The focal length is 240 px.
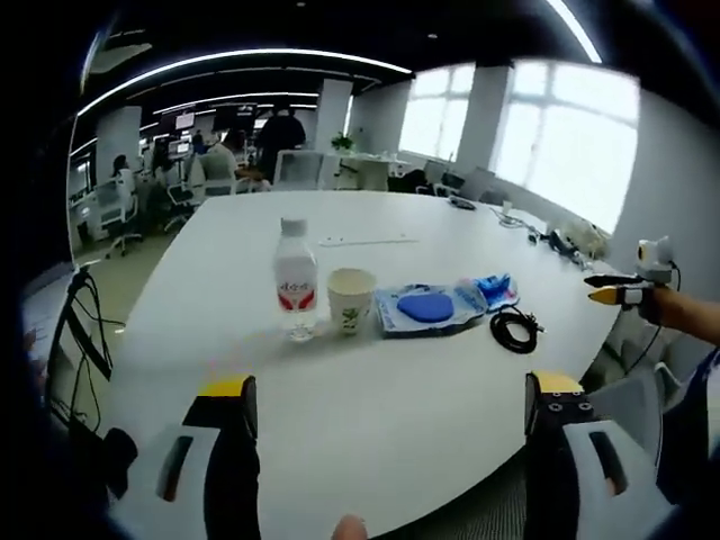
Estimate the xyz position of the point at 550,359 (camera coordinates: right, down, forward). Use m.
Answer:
(0.319, 0.157, 0.353)

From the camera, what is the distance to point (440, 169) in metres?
2.821

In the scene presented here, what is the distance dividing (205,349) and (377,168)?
3.687 meters

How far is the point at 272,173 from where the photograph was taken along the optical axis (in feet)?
6.674

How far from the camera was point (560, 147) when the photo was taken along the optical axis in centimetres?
167.9

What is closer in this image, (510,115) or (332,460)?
(332,460)

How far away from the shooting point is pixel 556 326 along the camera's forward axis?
44.3 centimetres

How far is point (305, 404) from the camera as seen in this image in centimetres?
24.1

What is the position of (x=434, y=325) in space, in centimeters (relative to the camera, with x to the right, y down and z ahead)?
(8.4, 7.9, 38.0)

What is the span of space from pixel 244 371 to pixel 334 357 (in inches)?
5.02

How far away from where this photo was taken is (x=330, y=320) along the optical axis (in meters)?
0.371

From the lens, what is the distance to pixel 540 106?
5.568 ft

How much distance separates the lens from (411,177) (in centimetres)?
267.7

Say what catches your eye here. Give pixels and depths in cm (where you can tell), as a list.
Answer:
- blue packet (492, 288): 48.9 cm
- coiled black cable (515, 329)
- big white table (371, 371): 30.1 cm
- paper cup (350, 302): 31.2 cm
- office (201, 168): 174.8 cm
- clear water bottle (295, 280)

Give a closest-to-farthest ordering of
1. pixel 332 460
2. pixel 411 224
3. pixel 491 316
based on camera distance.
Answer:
pixel 332 460, pixel 491 316, pixel 411 224

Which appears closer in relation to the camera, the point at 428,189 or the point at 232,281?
the point at 232,281

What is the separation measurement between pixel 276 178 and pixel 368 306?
1851 millimetres

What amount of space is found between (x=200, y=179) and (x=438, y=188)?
8.713 feet
